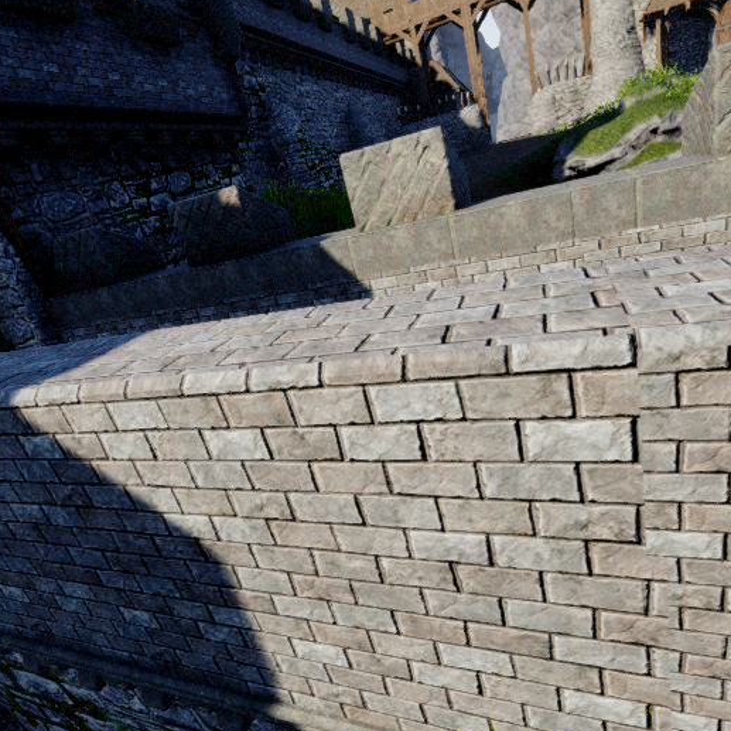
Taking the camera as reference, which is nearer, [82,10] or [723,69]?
[723,69]

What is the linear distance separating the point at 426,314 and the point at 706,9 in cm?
3661

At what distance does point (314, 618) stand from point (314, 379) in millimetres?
1591

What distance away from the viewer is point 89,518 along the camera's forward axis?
3.05 metres

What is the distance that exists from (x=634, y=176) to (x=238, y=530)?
16.1 ft

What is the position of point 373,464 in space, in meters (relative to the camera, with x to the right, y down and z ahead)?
(0.04, 0.43, 2.01)

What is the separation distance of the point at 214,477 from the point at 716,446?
2.18m

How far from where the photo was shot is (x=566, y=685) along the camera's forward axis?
2213mm

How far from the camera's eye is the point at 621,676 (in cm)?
207

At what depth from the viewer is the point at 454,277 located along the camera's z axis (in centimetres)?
557

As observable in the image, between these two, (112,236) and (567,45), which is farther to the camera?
(567,45)

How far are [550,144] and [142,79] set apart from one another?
62.3 feet

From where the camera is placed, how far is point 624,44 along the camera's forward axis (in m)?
26.8

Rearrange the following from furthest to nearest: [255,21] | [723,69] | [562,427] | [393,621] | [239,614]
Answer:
[255,21] → [723,69] → [239,614] → [393,621] → [562,427]

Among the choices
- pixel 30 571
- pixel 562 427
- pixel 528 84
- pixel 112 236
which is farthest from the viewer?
pixel 528 84

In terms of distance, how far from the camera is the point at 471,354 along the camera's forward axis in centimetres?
165

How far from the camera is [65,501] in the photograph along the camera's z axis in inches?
120

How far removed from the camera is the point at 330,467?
211cm

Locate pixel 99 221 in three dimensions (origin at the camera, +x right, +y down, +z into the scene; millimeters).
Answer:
(-5767, -3158, 9755)

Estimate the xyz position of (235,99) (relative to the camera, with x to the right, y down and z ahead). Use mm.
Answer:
(-3978, -8165, 13501)

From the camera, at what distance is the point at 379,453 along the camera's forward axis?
1.97 meters

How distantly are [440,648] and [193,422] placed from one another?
172cm

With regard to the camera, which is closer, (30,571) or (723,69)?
(30,571)
